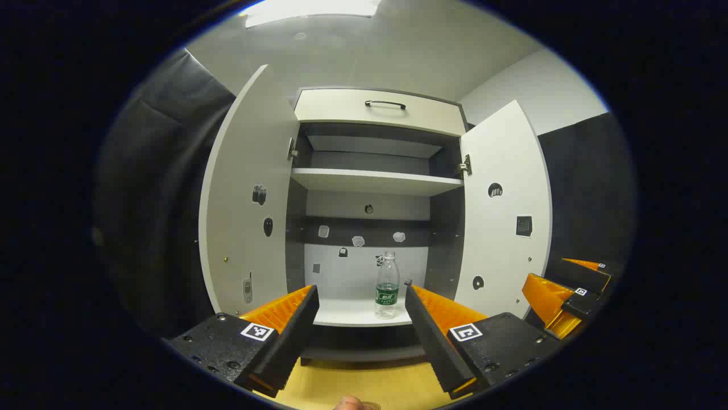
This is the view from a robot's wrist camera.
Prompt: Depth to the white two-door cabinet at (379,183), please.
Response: about 51.3 cm

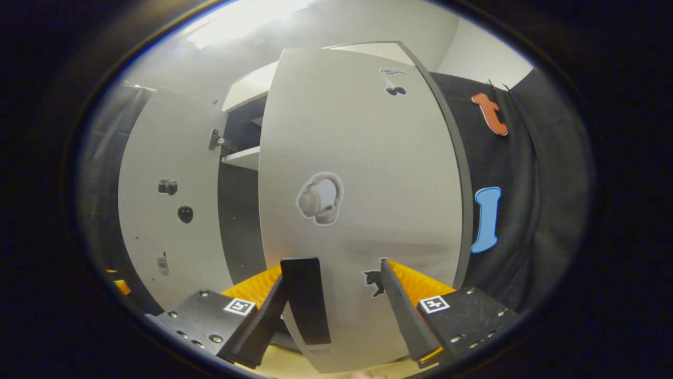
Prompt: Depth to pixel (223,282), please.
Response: about 30.5 cm

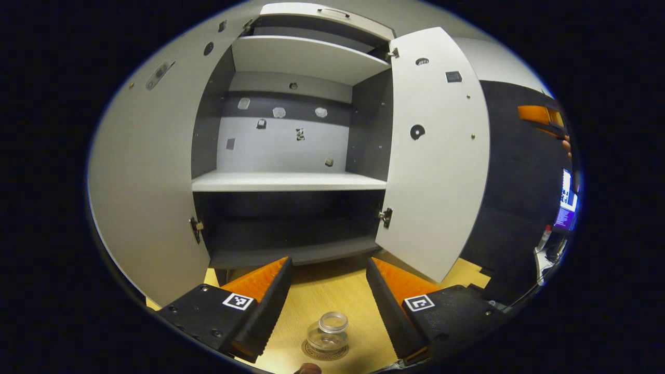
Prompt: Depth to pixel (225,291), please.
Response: about 6.6 cm

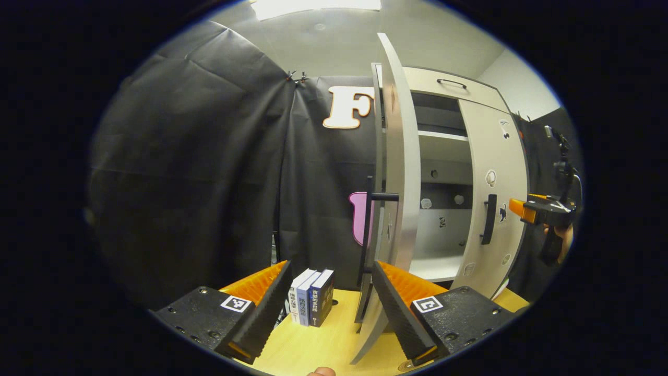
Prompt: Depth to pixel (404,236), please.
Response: about 13.3 cm

